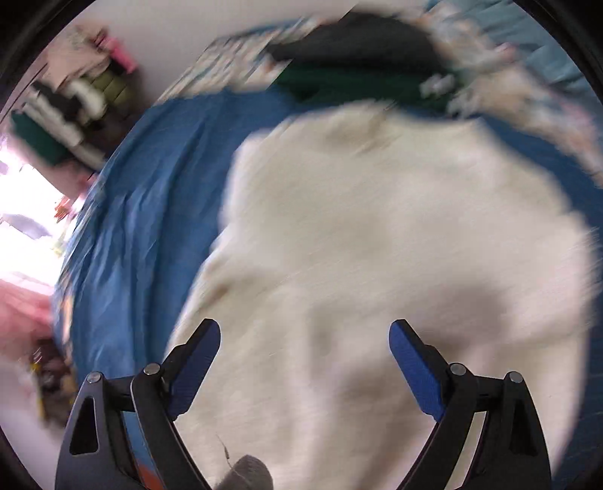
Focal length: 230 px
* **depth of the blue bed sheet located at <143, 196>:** 37 cm
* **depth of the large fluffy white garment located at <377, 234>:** 22 cm
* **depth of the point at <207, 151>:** 36 cm
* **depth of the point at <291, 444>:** 15 cm
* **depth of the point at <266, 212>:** 24 cm
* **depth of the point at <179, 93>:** 56 cm
